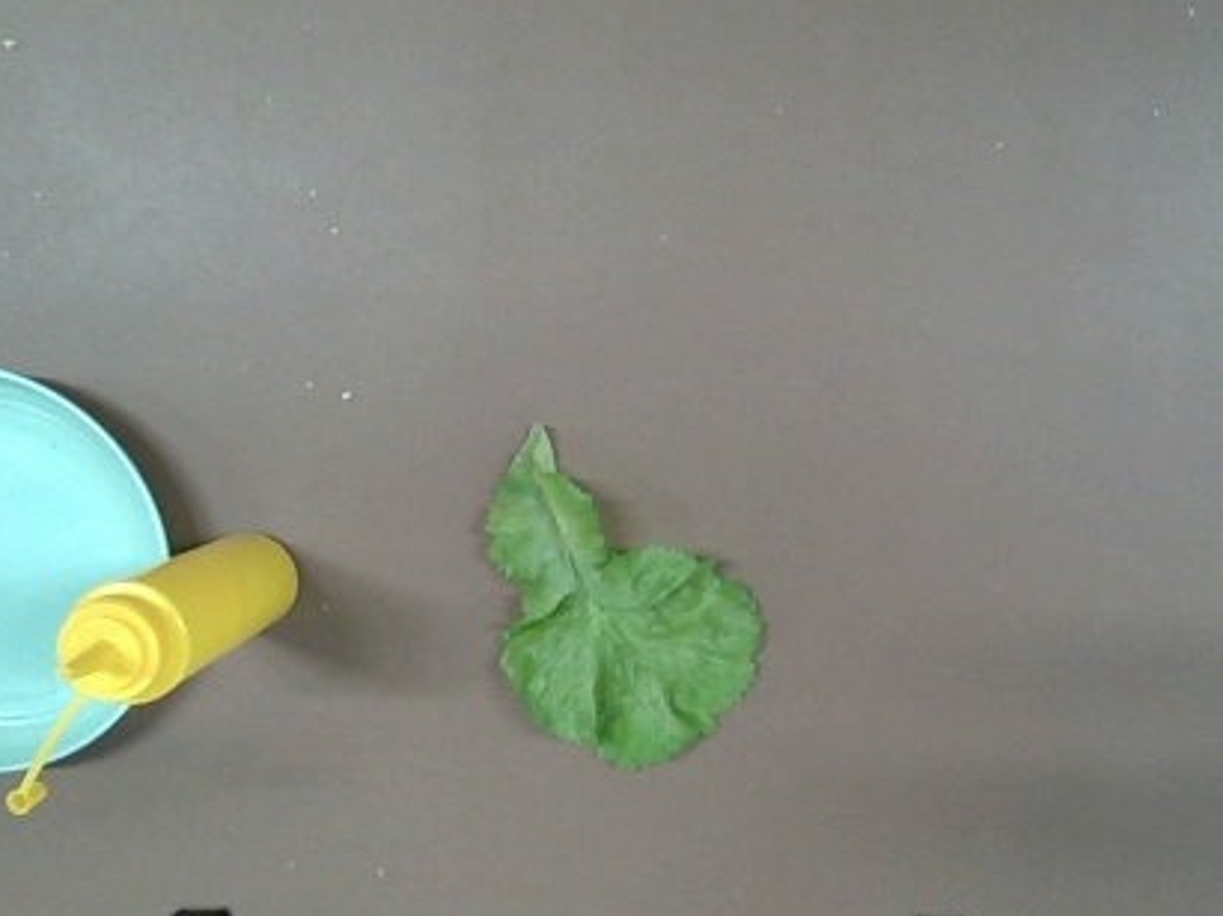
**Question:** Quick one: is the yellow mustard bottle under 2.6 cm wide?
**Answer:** Nope

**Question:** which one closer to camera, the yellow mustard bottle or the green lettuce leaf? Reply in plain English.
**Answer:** Out of the yellow mustard bottle and the green lettuce leaf, closest to the camera is the yellow mustard bottle.

